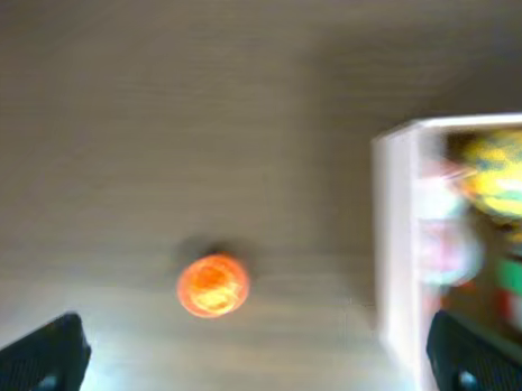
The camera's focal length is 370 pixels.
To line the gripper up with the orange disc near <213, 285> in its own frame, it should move 4 cm to the left and 13 cm down.
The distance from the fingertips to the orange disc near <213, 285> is 23 cm.
